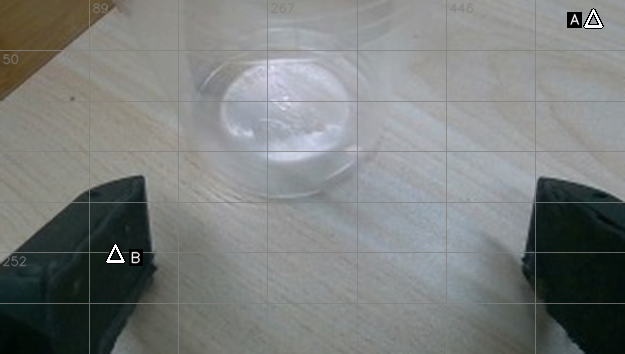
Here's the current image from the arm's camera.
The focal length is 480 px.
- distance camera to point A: 141 millimeters
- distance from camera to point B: 74 millimeters
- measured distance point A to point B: 144 millimeters
